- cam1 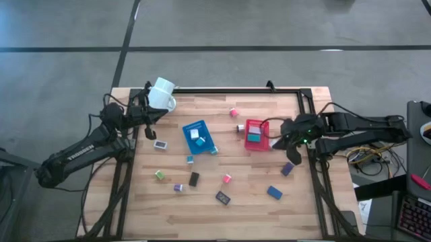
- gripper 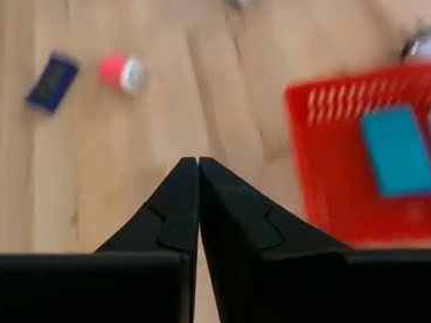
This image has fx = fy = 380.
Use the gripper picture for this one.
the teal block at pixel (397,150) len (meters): 0.06
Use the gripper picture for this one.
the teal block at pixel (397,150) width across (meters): 0.04
